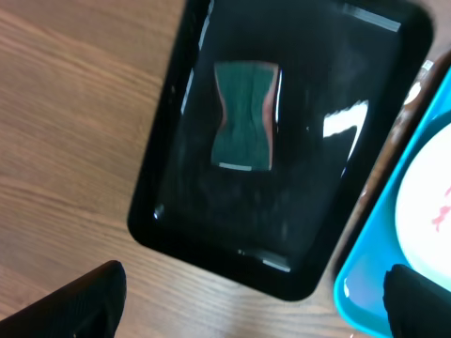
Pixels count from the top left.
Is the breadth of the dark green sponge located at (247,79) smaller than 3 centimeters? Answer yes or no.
no

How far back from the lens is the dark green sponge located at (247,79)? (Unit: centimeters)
25.2 centimeters.

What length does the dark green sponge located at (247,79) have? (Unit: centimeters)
I make the dark green sponge located at (247,79) about 9.1 centimeters.

